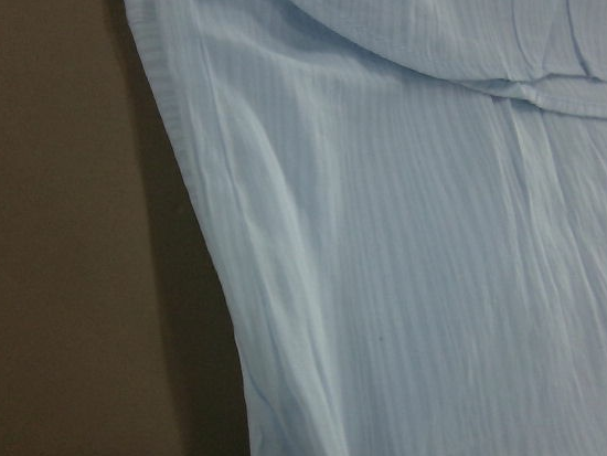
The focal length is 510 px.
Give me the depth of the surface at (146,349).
16.3 cm
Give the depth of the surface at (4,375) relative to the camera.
15.0 cm
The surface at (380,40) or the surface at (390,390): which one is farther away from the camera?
The surface at (380,40)
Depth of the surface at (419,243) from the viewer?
20.2 cm
